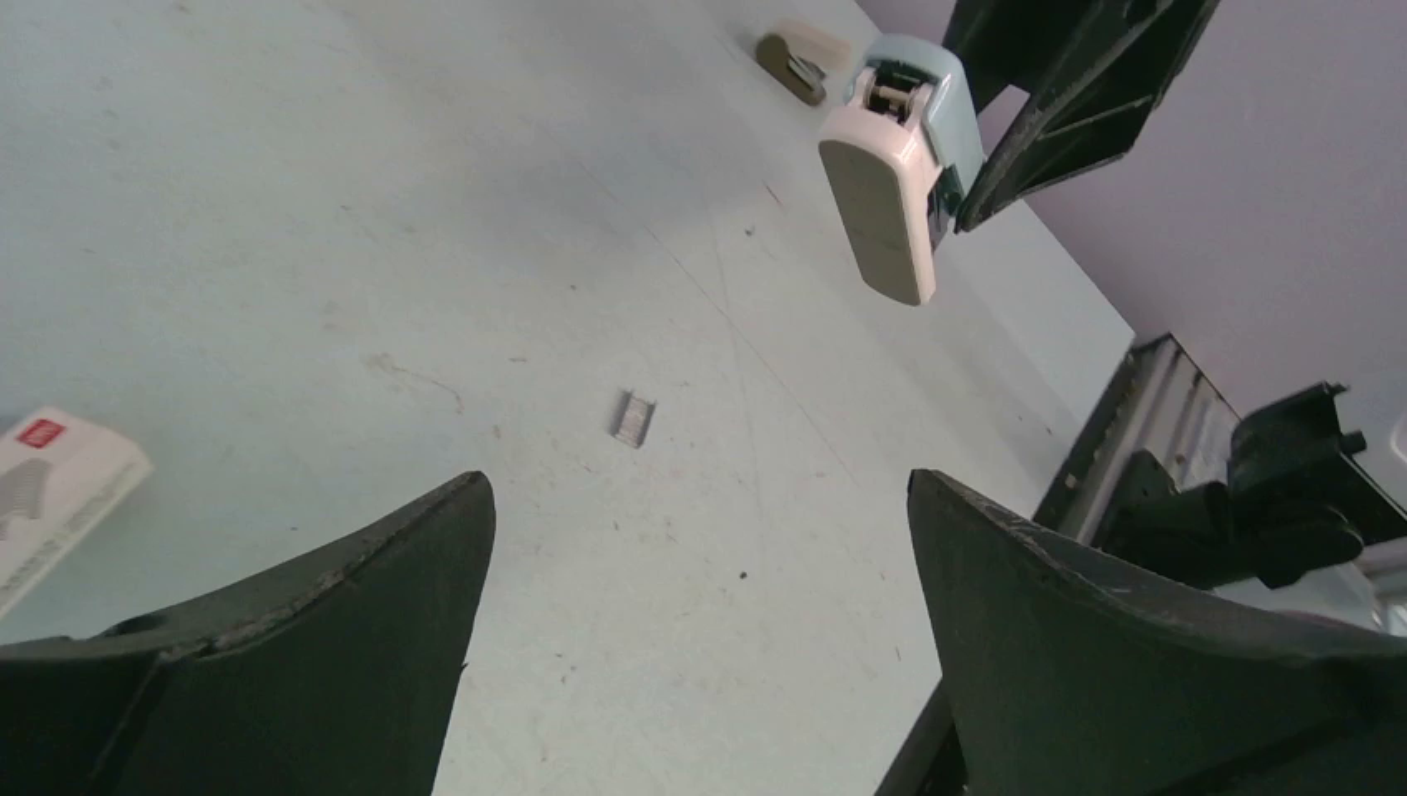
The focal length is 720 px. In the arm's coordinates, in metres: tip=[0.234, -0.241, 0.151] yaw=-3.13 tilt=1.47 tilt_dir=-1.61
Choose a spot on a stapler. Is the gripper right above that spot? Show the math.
Stapler: at (901, 140)
Going straight down, the gripper lands at: (505, 641)
Gap right in the picture ≈ 0.040 m
Gap up in the picture ≈ 0.096 m
Picture right, in the arm's axes = (cos(yaw), sin(yaw)) = (cos(-3.13), sin(-3.13)) = (-1.000, -0.012)
Picture up, in the arm's axes = (-sin(yaw), cos(yaw)) = (0.012, -1.000)
Move = gap right × picture right + gap up × picture up = 0.040 × (-1.000, -0.012) + 0.096 × (0.012, -1.000) = (-0.039, -0.096) m
Target = tip + move = (0.234, -0.241) + (-0.039, -0.096) = (0.195, -0.337) m
Length of the move = √((-0.039)² + (-0.096)²) = 0.104 m
Lined up (within 0.02 m)? 0.104 ≥ 0.02, so no
